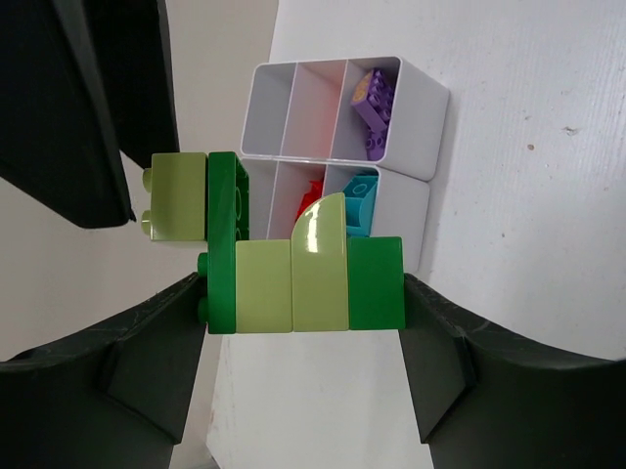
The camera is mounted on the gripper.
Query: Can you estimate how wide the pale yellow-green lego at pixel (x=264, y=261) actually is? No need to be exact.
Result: About 2 cm.
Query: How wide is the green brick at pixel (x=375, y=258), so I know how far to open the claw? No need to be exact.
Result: About 2 cm.
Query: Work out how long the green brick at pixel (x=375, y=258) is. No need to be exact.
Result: About 3 cm.
